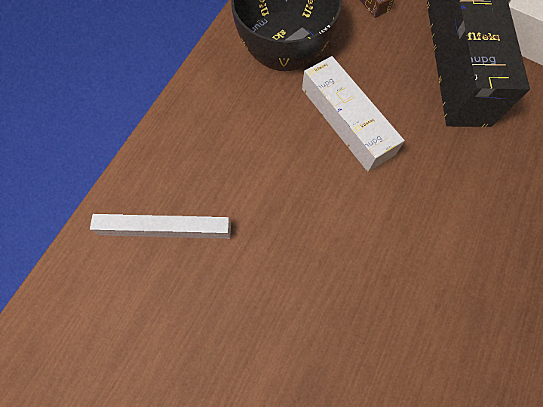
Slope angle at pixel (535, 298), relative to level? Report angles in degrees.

0°

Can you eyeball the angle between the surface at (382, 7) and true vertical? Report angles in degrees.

1°

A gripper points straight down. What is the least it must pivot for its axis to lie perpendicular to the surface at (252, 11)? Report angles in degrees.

69°

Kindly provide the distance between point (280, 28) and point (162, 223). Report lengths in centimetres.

30.1 cm

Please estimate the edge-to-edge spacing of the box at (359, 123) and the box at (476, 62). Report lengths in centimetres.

7.6 cm

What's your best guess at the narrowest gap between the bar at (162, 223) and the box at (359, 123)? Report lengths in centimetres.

16.3 cm

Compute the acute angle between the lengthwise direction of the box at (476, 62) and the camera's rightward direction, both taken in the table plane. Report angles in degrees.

89°

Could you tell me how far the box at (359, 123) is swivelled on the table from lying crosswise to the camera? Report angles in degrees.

58°

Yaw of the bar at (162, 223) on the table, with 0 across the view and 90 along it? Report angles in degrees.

2°

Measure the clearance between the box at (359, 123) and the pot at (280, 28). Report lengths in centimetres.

1.3 cm

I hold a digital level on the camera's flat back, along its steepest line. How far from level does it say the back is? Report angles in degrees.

20°

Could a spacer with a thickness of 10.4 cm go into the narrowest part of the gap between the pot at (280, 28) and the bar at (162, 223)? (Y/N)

Y

